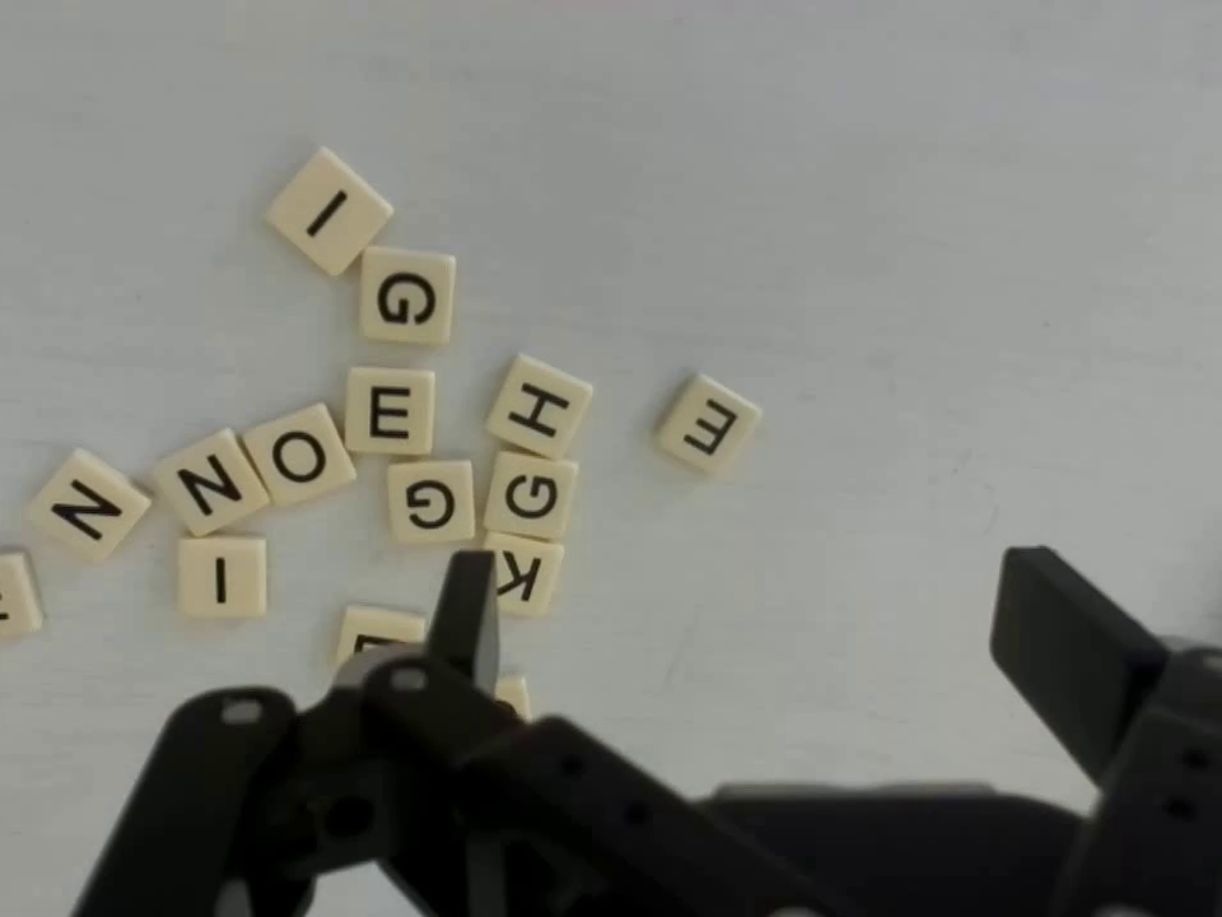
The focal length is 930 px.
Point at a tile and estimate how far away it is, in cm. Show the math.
Position in the image: (331, 212)
Endpoints: (292, 180), (365, 245)
Span in the image = sqrt((365 - 292)^2 + (245 - 180)^2) = 98 px
Real span: about 1.8 cm
Depth = focal length * real span / span in the image = 930 * 1.8 / 98 = 17.1 cm
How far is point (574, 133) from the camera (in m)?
0.19
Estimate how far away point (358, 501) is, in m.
0.21
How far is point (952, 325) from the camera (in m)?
0.21
